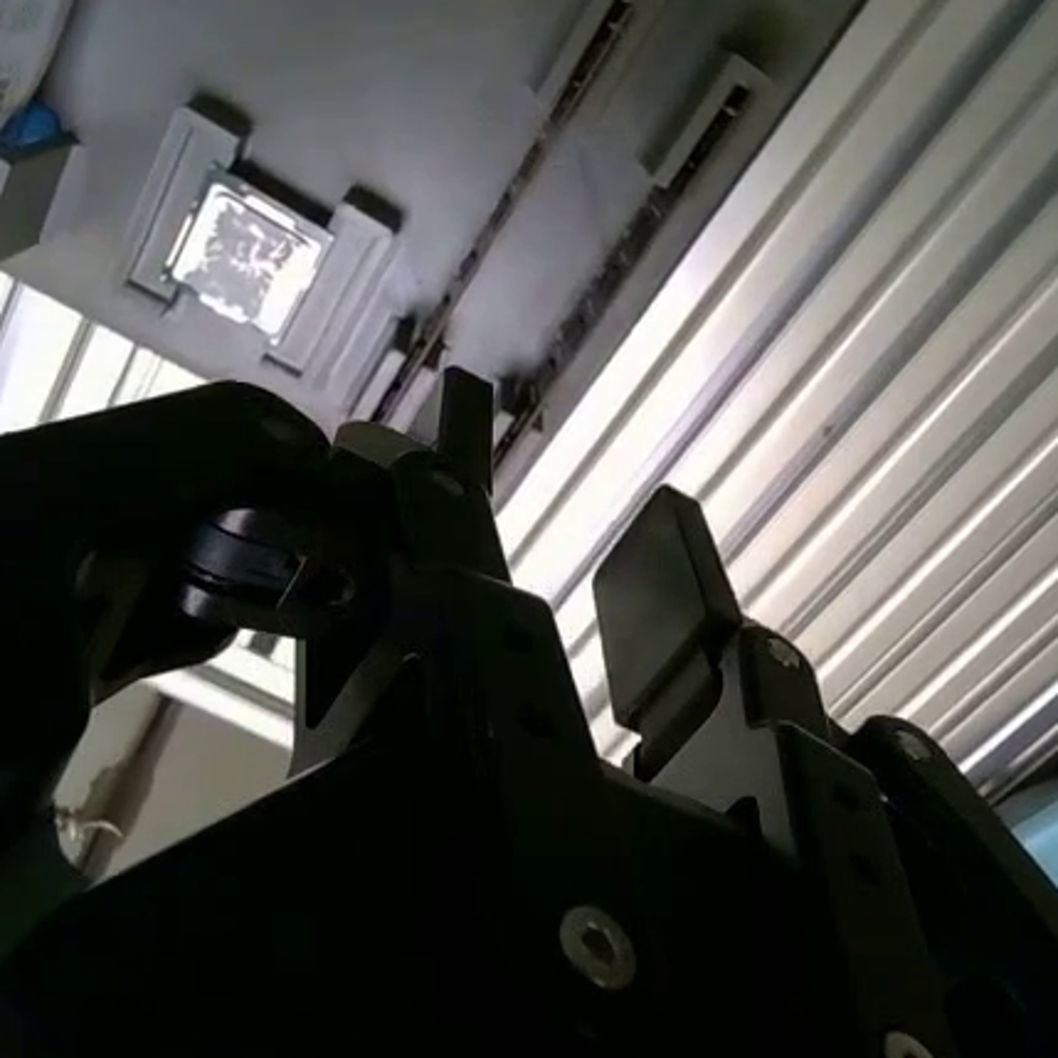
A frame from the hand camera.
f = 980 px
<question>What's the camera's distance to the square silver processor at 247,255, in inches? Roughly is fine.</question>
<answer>11 in</answer>
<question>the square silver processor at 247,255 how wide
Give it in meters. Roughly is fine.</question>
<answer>0.04 m</answer>
